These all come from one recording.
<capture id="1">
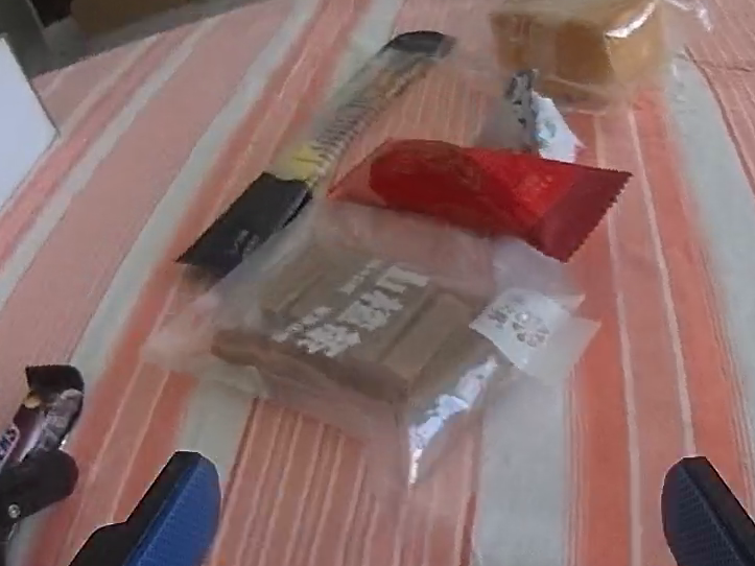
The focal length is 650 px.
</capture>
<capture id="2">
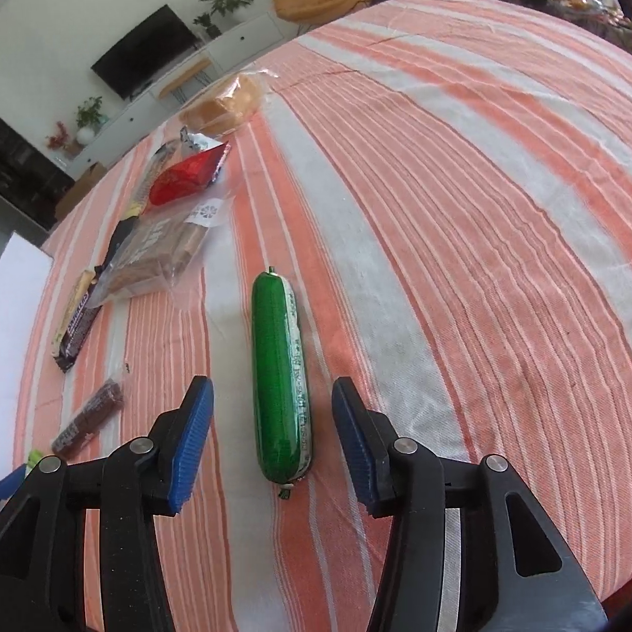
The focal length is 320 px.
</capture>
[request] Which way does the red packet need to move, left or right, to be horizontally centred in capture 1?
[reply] left
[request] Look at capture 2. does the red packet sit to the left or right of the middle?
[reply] left
